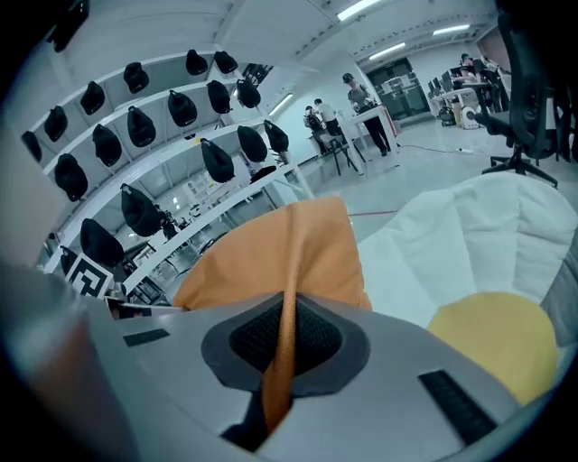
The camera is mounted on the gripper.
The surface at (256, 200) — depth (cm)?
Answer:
Close to 362.9 cm.
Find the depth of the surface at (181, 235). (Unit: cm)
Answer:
About 57.3 cm from the camera.
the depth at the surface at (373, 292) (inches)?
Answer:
Approximately 11.9 in.
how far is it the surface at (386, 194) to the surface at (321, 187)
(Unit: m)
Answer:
Best guess: 1.303 m.
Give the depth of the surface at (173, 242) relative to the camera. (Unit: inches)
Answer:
Roughly 21.5 in from the viewpoint.
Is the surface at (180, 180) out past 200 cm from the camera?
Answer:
Nope
